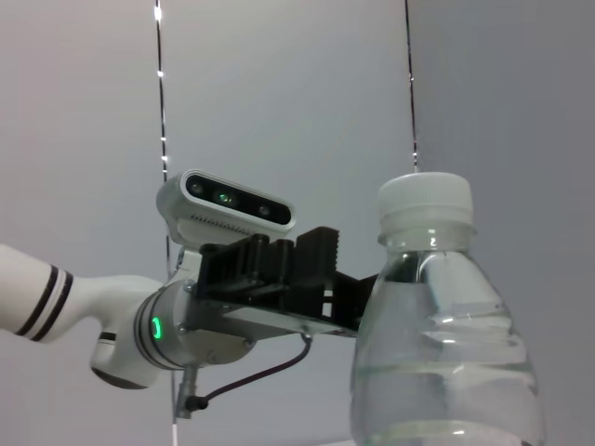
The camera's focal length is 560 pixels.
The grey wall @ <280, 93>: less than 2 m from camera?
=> yes
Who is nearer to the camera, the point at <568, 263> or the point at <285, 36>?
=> the point at <568, 263>
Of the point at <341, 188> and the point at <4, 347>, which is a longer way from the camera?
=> the point at <341, 188>
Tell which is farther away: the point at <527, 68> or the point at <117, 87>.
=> the point at <117, 87>
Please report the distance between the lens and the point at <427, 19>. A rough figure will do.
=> about 0.89 m
